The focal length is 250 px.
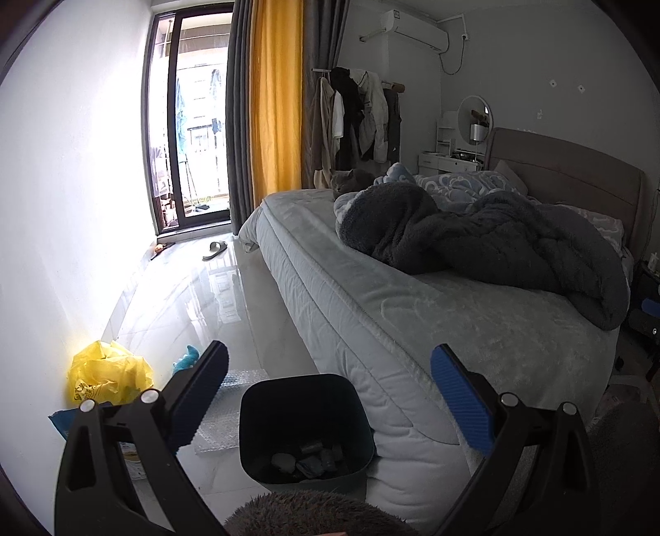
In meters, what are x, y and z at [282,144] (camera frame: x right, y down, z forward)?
(-0.365, -1.038, 1.827)

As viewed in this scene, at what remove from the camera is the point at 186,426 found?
66 mm

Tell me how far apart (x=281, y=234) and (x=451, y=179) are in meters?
0.835

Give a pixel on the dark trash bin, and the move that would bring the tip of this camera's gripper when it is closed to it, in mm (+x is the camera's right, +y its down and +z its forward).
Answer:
(305, 426), offset (-55, 338, 403)

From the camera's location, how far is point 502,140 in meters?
1.644

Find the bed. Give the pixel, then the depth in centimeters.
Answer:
(392, 330), 37.2 centimeters

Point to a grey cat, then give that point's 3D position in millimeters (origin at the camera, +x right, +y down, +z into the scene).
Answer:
(350, 179), at (96, -400, 1028)

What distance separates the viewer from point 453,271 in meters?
0.545

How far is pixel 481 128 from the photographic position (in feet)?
5.775

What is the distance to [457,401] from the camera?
8.1 centimetres

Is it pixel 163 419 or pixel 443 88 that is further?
pixel 443 88

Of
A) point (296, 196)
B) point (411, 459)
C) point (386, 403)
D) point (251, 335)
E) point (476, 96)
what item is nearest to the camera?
point (411, 459)

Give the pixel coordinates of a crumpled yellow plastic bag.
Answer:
(108, 376)

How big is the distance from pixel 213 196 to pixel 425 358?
7.699 ft

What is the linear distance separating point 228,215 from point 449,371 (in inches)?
95.82

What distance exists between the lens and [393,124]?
1.894m

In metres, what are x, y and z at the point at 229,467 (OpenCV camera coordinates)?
(-0.266, 0.523, 0.494)

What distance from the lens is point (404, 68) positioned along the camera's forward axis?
6.283 ft

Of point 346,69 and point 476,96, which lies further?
point 476,96

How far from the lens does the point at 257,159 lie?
177.4cm

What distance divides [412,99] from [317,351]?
2.705 metres
